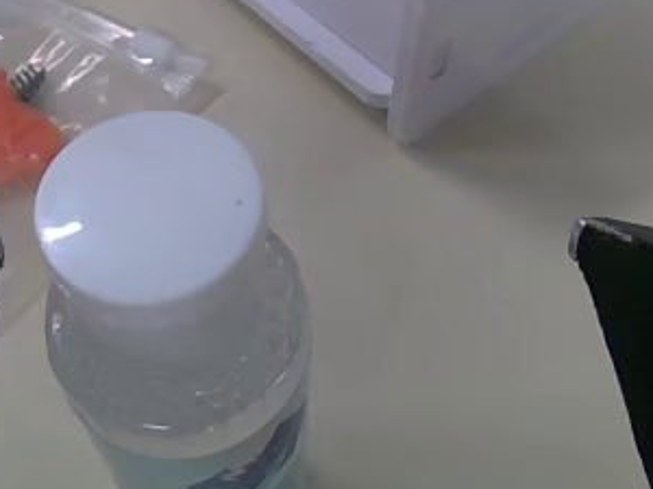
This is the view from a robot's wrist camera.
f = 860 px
Does the camera see the spot at pixel (x=366, y=151) from a shorter distance than the spot at pixel (x=103, y=411)?
Answer: nope
How much deeper does the spot at pixel (x=288, y=135) sit in the image than the spot at pixel (x=155, y=407)?
Answer: 11.5 centimeters
What depth would a depth sensor at the camera report for the spot at pixel (x=201, y=218)?
Answer: 7.9 centimeters
Guess how far the white cap at (x=151, y=203) is from the lens.
Answer: 7.9 centimeters
Camera distance of the spot at pixel (x=375, y=98)?
Answer: 20.2 centimeters
The white cap at (x=151, y=203) and the spot at pixel (x=366, y=151): distance?
Answer: 13.4 centimeters
Compute the depth of the spot at pixel (x=410, y=181) in camera coordinates.
Answer: 20.4 centimeters
